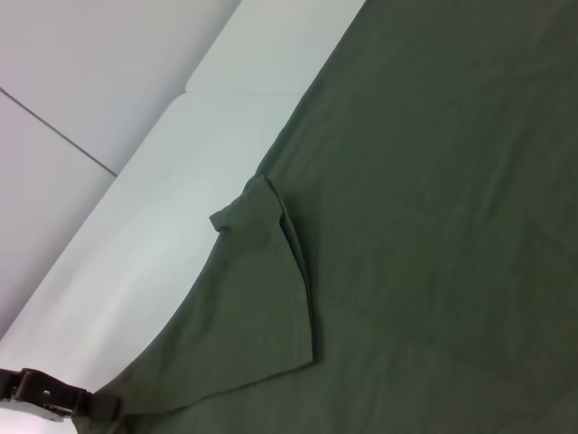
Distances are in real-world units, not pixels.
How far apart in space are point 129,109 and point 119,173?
0.307 feet

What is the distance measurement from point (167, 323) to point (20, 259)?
354mm

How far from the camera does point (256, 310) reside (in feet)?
1.47

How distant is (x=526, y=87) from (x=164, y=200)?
42.2 centimetres

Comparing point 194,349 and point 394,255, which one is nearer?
point 394,255

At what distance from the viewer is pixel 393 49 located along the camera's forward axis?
0.53 meters

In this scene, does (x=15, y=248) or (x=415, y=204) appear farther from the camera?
(x=15, y=248)

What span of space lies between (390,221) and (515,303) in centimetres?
11.7

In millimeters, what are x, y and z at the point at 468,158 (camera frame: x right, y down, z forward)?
(127, -44, 400)

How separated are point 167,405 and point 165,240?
207mm

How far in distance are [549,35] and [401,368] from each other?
275mm

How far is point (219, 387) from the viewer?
42.7cm

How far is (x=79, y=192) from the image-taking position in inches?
30.90

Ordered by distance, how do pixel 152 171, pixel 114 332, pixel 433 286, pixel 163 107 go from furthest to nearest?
pixel 163 107 > pixel 152 171 > pixel 114 332 > pixel 433 286

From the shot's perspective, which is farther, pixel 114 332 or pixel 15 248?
pixel 15 248

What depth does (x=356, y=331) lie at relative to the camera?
377 millimetres

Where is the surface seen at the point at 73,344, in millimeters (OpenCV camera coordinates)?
(-242, 138, 605)

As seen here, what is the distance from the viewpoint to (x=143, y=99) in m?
0.81

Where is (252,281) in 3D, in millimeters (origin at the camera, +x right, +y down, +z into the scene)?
(-36, 54, 469)

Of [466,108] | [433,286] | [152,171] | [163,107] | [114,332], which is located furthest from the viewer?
[163,107]

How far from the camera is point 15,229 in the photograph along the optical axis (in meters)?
0.75

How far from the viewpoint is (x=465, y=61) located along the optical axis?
18.11 inches

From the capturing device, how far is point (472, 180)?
387 mm
